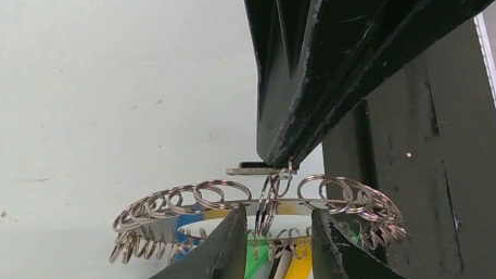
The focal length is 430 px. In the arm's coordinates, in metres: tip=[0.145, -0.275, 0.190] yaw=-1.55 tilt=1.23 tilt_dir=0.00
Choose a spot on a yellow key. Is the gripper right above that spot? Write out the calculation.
Yellow key: pixel (302, 263)
Where the gripper would land: (263, 271)
Offset right in the picture ≈ 0.028 m
Offset up in the picture ≈ 0.004 m
Picture right, in the arm's axes = (cos(yaw), sin(yaw)) = (cos(-1.55), sin(-1.55)) = (0.021, -1.000)
Picture up, in the arm's axes = (-sin(yaw), cos(yaw)) = (1.000, 0.021)
Move = offset right × picture right + offset up × picture up = 0.028 × (0.021, -1.000) + 0.004 × (1.000, 0.021) = (0.005, -0.028) m
Target = tip + move = (0.145, -0.275) + (0.005, -0.028) = (0.150, -0.303) m
Length of the move = √(0.005² + (-0.028)²) = 0.028 m
Lined up (within 0.02 m)? 0.028 ≥ 0.02, so no
